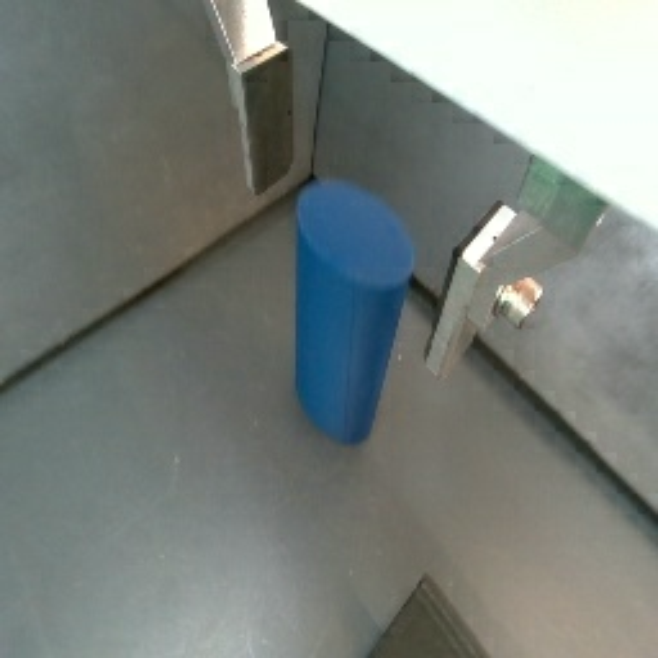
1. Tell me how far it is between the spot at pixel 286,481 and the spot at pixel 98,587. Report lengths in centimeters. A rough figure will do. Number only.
9
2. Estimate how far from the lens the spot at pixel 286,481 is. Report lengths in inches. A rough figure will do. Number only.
8
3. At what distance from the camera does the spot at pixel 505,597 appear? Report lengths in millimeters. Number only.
195
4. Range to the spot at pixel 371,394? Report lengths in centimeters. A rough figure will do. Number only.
20
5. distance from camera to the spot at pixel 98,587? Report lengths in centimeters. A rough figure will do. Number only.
19
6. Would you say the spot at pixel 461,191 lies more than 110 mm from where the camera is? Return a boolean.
true
